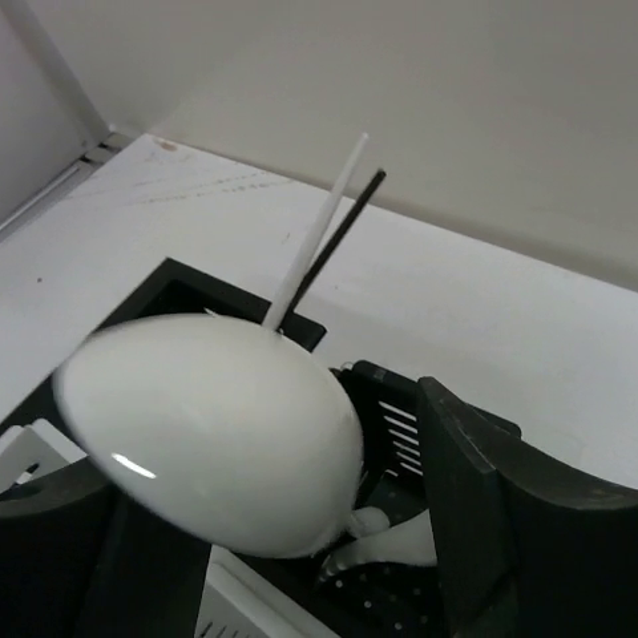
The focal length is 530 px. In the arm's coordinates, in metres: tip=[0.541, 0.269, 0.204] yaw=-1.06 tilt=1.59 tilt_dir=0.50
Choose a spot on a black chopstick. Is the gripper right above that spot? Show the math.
Black chopstick: pixel (380, 176)
Spot straight below the gripper: (390, 553)
Gap right in the picture ≈ 0.023 m
Gap up in the picture ≈ 0.078 m
Picture right, in the arm's axes = (cos(yaw), sin(yaw)) = (cos(-1.06), sin(-1.06)) = (0.489, -0.872)
Picture up, in the arm's axes = (-sin(yaw), cos(yaw)) = (0.872, 0.489)
Move = gap right × picture right + gap up × picture up = 0.023 × (0.489, -0.872) + 0.078 × (0.872, 0.489) = (0.079, 0.018) m
New position = tip + move = (0.541, 0.269) + (0.079, 0.018) = (0.620, 0.287) m
Length of the move = √(0.079² + 0.018²) = 0.081 m
Lined up (within 0.02 m)? 0.081 ≥ 0.02, so no
